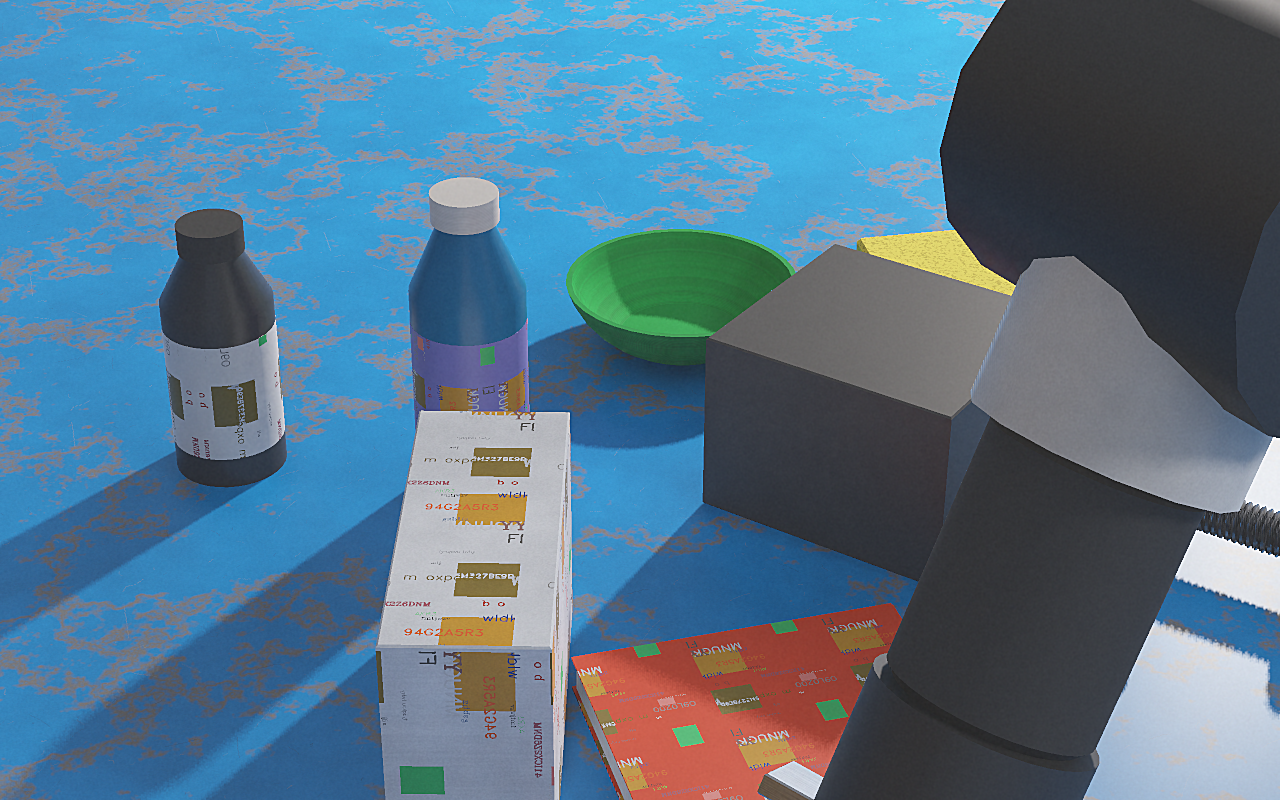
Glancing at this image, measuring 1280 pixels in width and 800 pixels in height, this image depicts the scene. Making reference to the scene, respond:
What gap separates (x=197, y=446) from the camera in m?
1.066

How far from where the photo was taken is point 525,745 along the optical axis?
826mm

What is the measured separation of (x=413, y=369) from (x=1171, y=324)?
0.563 meters

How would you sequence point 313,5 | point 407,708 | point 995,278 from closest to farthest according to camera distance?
point 407,708, point 995,278, point 313,5

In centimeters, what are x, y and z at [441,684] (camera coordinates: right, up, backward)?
(-6.9, -10.0, -81.3)

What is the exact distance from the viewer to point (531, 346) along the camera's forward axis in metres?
1.190

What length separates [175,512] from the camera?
3.465ft

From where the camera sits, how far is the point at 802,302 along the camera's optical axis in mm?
1049

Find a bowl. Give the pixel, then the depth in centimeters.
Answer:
(671, 289), 122.6 centimeters

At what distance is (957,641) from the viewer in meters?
0.552

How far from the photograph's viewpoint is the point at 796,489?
1028mm

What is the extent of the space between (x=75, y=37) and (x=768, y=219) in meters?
0.525

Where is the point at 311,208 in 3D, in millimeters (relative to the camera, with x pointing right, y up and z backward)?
(-188, 109, -1328)

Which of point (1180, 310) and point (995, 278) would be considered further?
point (995, 278)

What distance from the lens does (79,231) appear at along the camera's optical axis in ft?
4.270

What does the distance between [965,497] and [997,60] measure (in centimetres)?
10.4

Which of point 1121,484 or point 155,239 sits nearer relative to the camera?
point 1121,484

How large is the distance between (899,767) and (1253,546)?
0.489 m
